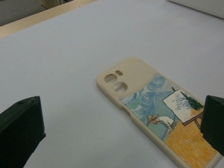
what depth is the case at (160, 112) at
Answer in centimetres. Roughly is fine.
Approximately 19 cm.
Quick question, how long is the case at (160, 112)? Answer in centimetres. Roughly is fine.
That's around 17 cm.
